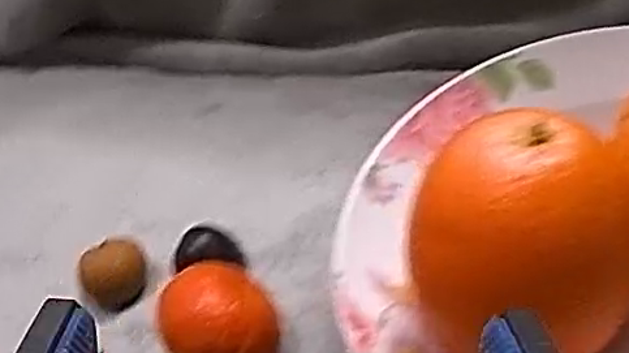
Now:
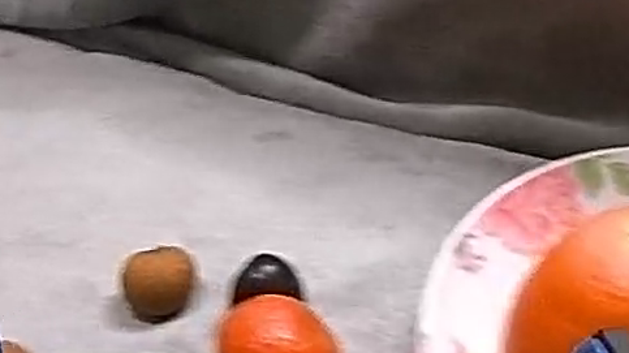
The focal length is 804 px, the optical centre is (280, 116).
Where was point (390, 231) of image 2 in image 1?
[322, 176]
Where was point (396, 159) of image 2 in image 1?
[325, 105]
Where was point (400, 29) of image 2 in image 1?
out of view
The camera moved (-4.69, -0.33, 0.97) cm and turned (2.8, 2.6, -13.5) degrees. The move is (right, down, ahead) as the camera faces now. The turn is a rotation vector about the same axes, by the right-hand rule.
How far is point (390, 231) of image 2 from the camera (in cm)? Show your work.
In image 1: (322, 176)
Lens distortion: small
With the camera's turn undone = (322, 176) rotated by (-2.8, -2.6, 13.5) degrees = (266, 219)
Disparity in x = 266 - 390 = -124 px
Pixels from centre = 266 - 280 = -14 px
Depth = (focal length * move right - pixels from centre * move ahead) / disparity = (804 * (-4.69) - (-14) * 0.97) / (-124) = (-3770.76 - (-13.58)) / (-124) = -3757.18 / (-124) = 30.3 cm
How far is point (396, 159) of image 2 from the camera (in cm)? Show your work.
In image 1: (325, 105)
Lens distortion: small
With the camera's turn undone = (325, 105) rotated by (-2.8, -2.6, 13.5) degrees = (286, 150)
Disparity in x = 286 - 396 = -110 px
Pixels from centre = 286 - 280 = 6 px
Depth = (focal length * move right - pixels from centre * move ahead) / disparity = (804 * (-4.69) - 6 * 0.97) / (-110) = (-3770.76 - 5.82) / (-110) = -3776.58 / (-110) = 34.3 cm
